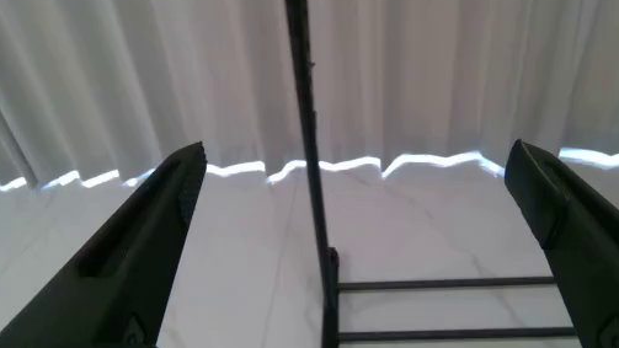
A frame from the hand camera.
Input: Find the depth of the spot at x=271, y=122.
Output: Roughly 140.5 centimeters
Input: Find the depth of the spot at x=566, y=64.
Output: Roughly 118.9 centimeters
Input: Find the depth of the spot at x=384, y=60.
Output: Roughly 125.1 centimeters
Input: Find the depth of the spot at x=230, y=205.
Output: Roughly 133.7 centimeters
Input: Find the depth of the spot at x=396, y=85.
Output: Roughly 131.6 centimeters
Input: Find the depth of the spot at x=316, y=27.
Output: Roughly 121.2 centimeters
